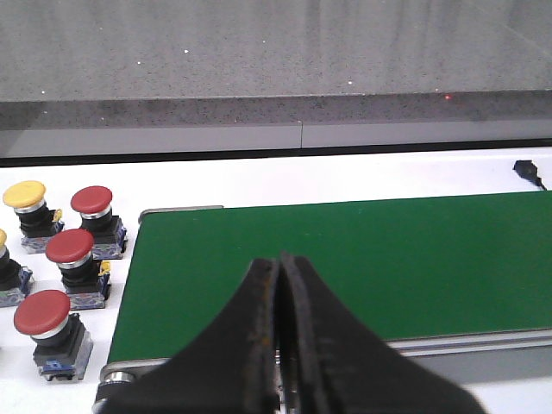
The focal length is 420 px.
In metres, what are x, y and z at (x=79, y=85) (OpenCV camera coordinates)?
(-0.255, -0.132, 0.551)

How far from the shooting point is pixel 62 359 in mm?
329

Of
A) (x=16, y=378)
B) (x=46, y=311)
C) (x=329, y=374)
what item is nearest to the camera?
(x=329, y=374)

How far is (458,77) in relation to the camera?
57.6cm

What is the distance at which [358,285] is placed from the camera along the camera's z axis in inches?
13.24

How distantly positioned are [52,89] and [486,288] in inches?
21.09

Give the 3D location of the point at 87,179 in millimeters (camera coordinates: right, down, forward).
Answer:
(-247, -10, 555)

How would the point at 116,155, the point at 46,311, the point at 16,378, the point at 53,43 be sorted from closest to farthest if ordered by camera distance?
the point at 46,311 < the point at 16,378 < the point at 116,155 < the point at 53,43

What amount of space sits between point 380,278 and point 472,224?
4.46 inches

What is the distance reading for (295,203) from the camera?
0.52 meters

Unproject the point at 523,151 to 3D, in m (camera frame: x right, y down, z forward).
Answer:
(0.351, -0.052, 0.605)

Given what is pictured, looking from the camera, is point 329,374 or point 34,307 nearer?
point 329,374

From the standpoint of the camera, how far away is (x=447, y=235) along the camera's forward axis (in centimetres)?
37.9

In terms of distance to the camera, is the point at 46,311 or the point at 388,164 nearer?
the point at 46,311

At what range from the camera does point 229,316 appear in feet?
0.27

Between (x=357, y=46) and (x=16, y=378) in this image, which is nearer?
(x=16, y=378)

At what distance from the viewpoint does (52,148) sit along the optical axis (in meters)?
0.57

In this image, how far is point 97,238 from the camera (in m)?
0.43

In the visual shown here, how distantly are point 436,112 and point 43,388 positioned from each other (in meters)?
0.52

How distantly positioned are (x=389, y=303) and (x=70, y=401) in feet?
0.86

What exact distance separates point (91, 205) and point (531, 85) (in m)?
0.55

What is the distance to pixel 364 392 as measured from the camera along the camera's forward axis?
0.06 metres

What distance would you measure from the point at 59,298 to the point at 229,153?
321 mm
